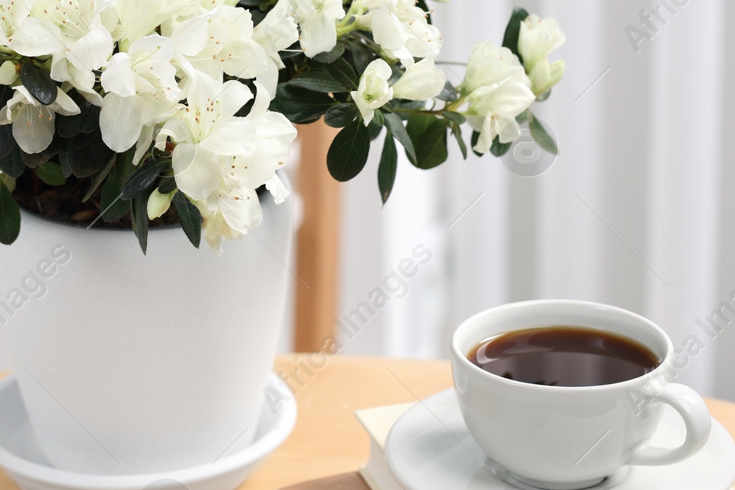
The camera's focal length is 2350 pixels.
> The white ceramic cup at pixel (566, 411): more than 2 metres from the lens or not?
No
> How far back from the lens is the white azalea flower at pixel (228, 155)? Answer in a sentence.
That's 0.970 metres.
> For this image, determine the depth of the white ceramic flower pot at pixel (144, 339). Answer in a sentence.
The depth is 1.054 metres.
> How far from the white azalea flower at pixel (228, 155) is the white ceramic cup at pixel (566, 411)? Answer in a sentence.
The distance is about 0.180 metres.
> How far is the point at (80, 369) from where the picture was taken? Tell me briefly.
Depth: 1.061 metres.
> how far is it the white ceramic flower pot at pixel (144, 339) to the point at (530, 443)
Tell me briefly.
~0.181 metres
